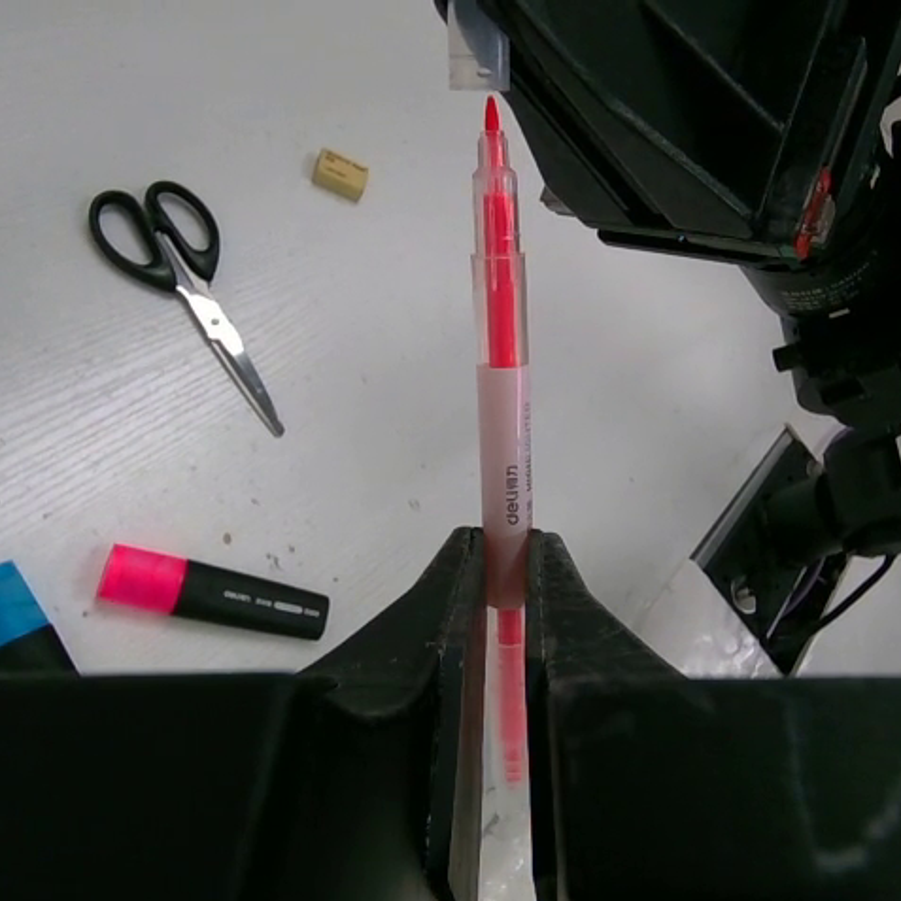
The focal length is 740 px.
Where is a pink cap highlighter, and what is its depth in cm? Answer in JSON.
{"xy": [148, 580], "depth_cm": 33.1}
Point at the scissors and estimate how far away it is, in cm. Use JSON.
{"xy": [178, 269], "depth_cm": 40.3}
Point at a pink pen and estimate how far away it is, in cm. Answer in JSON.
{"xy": [505, 429], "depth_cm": 13.7}
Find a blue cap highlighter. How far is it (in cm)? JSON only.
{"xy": [4, 624], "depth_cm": 29.9}
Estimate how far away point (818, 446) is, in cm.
70.4
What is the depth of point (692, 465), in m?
0.59
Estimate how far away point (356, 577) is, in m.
0.41
